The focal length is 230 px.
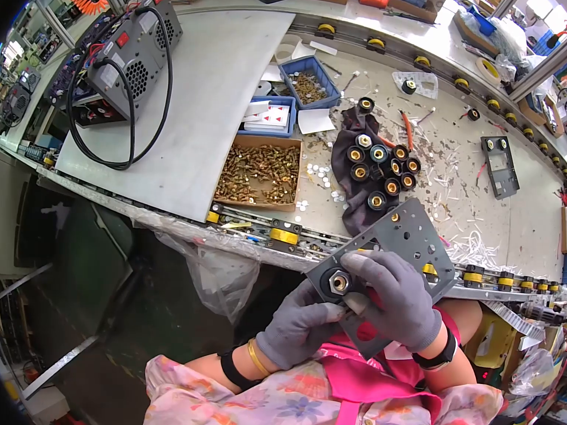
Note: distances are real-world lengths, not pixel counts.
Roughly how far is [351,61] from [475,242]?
0.575 metres

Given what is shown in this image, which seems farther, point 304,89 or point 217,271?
point 217,271

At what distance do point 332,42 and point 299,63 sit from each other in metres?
0.148

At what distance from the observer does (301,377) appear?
0.722ft

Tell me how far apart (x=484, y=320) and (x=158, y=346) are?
1349 mm

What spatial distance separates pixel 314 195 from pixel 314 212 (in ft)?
0.108

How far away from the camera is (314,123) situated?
0.460 metres

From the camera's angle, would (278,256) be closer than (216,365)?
No

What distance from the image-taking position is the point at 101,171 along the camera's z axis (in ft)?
1.240

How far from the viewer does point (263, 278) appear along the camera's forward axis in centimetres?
54.6

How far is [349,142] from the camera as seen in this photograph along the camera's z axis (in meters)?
0.449

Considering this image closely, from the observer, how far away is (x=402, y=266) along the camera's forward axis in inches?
8.43

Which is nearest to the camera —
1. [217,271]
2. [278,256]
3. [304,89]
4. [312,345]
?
[312,345]

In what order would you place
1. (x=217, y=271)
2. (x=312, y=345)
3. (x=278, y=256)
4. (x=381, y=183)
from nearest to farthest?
(x=312, y=345), (x=278, y=256), (x=381, y=183), (x=217, y=271)

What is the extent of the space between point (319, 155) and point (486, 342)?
727mm

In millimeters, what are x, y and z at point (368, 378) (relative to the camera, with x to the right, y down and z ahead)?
(105, 218, 222)

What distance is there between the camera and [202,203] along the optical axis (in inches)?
14.43

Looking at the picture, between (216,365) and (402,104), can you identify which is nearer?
(216,365)

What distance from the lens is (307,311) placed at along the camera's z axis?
23.5 cm

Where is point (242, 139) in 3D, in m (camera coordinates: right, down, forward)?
(-0.086, -0.148, 0.444)

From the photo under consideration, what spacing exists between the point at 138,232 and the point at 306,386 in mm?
1077

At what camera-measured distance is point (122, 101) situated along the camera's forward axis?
332 millimetres

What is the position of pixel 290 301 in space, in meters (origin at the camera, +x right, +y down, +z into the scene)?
(0.007, 0.111, 0.269)
